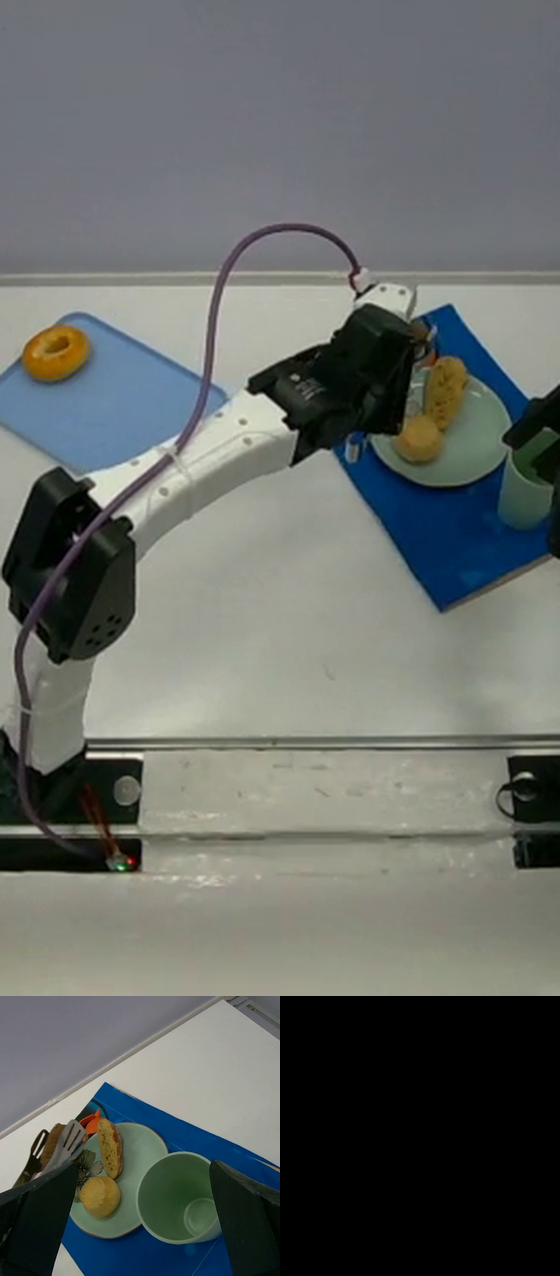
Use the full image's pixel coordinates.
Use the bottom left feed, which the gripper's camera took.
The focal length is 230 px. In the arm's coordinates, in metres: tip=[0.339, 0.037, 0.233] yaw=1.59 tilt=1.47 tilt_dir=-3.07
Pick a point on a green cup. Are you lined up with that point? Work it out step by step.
Green cup: pixel (162, 1188)
Going straight down, the gripper lands at: (209, 1228)
Error right in the image ≈ -0.031 m
Error up in the image ≈ 0.030 m
Image right, in the arm's axes = (cos(yaw), sin(yaw)) = (cos(1.59), sin(1.59)) = (-0.019, 1.000)
Image up, in the arm's axes = (-sin(yaw), cos(yaw)) = (-1.000, -0.019)
Move = error right × image right + error up × image up = -0.031 × (-0.019, 1.000) + 0.030 × (-1.000, -0.019) = (-0.029, -0.032) m
New position = tip + move = (0.339, 0.037) + (-0.029, -0.032) = (0.310, 0.005) m
Length of the move = √((-0.029)² + (-0.032)²) = 0.043 m
Lined up (within 0.02 m)? 0.043 ≥ 0.02, so no
